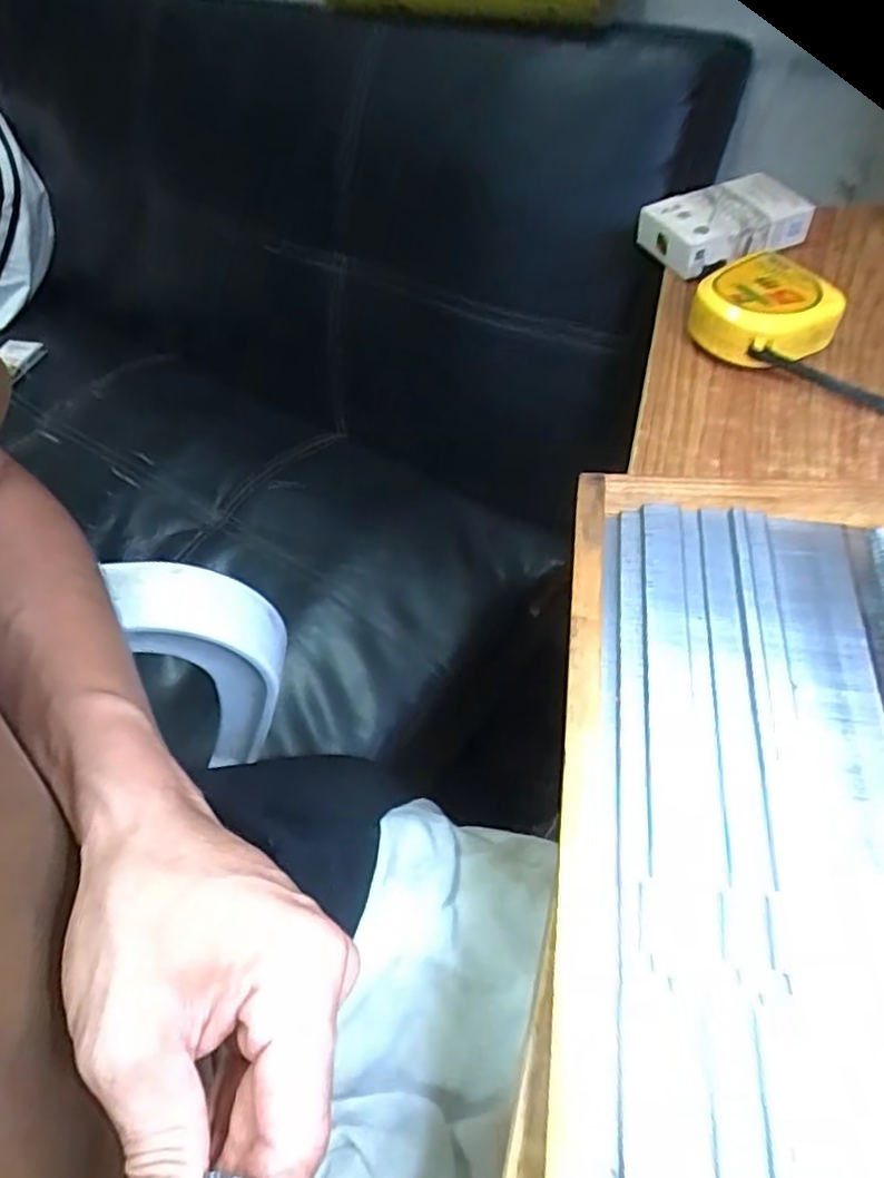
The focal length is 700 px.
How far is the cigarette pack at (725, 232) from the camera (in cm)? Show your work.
Edge pixels: (645, 252), (806, 198)
Real span ≈ 10.6 cm
Span in the image = √((806 − 645)² + (252 − 198)²) = 170 px
Depth = focal length × real span / span in the image = 700 × 10.6 / 170 = 43.6 cm
